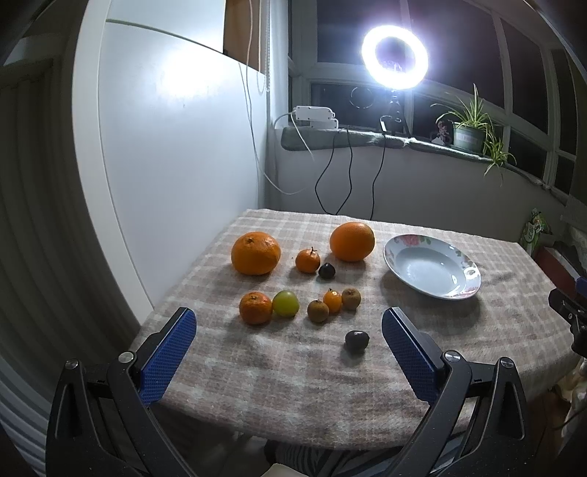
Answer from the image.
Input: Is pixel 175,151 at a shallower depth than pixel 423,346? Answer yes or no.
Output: No
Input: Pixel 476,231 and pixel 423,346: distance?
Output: That's roughly 95.3 cm.
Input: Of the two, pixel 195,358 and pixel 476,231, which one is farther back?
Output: The more distant is pixel 476,231.
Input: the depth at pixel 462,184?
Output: It's roughly 62.5 cm from the lens.
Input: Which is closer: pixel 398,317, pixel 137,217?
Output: It's pixel 398,317.
